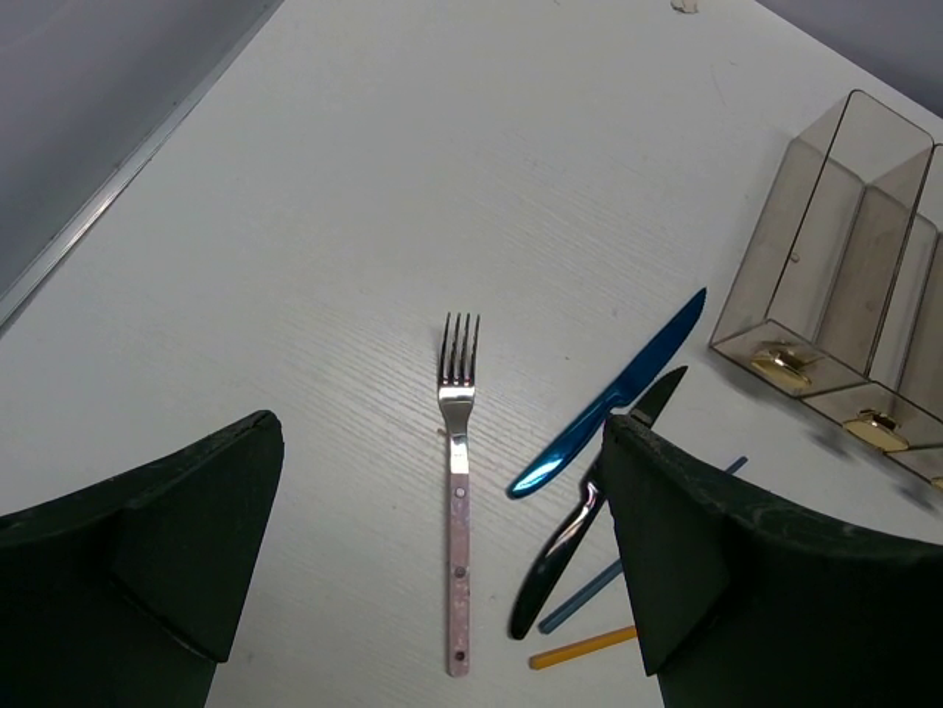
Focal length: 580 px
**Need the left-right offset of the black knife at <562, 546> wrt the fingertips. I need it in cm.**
6.9 cm right to line up with the black knife at <562, 546>.

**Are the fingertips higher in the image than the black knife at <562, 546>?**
Yes.

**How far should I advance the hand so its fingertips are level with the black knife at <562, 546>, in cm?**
5.8 cm or so.

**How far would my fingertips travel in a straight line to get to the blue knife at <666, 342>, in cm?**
30.8 cm away.

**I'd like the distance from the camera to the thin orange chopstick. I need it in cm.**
Roughly 35.3 cm from the viewpoint.

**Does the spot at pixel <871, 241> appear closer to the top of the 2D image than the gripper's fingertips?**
Yes.

